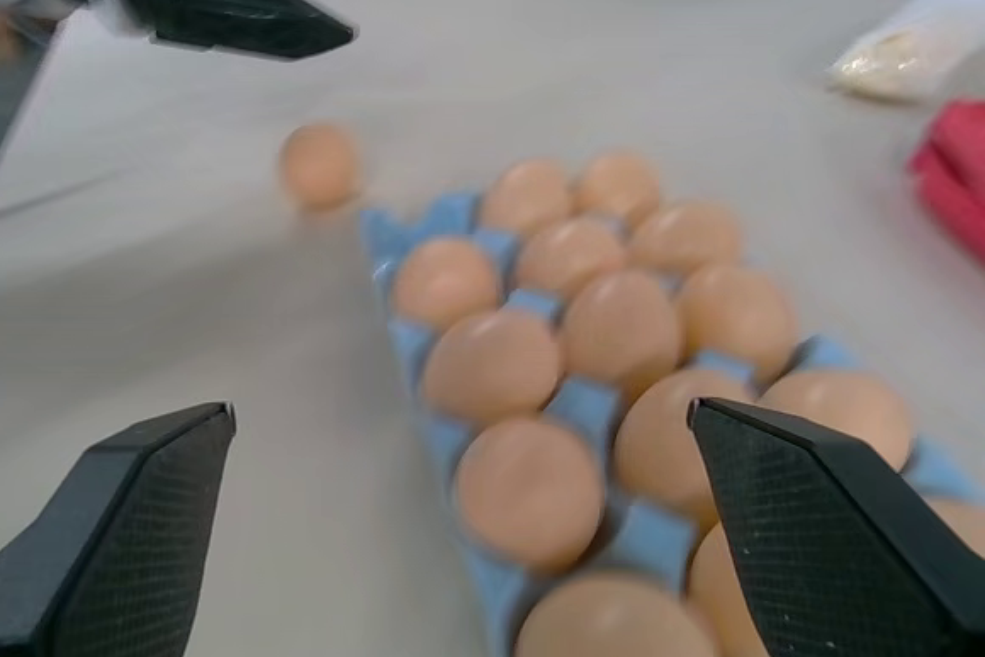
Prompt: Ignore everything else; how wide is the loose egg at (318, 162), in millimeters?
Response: About 46 mm

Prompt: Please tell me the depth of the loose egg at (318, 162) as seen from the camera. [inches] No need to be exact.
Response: About 13 in

